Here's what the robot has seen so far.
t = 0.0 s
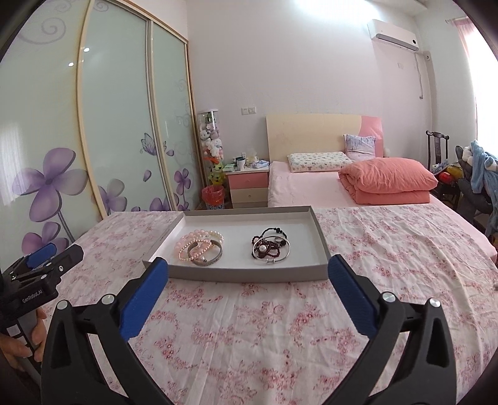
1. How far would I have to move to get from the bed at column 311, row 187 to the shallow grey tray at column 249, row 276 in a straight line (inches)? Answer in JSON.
{"answer_in": 50.7}
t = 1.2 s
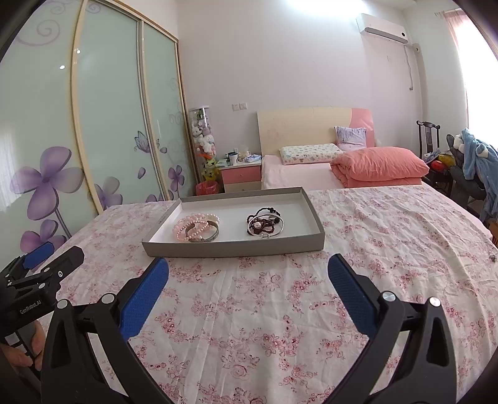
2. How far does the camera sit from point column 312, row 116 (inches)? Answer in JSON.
{"answer_in": 79.7}
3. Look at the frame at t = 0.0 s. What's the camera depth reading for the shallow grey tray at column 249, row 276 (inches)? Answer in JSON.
{"answer_in": 10.8}
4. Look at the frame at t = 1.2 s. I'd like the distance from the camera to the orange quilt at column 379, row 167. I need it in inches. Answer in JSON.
{"answer_in": 40.2}
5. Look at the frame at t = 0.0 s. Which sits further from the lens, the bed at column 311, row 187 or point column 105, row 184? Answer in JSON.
{"answer": "bed at column 311, row 187"}
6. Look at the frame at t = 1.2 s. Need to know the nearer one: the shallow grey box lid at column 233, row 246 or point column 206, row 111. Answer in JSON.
{"answer": "shallow grey box lid at column 233, row 246"}
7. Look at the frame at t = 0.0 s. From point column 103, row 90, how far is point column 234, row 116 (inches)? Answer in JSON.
{"answer_in": 62.5}
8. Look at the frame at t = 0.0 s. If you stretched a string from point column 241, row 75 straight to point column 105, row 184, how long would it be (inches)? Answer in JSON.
{"answer_in": 74.9}
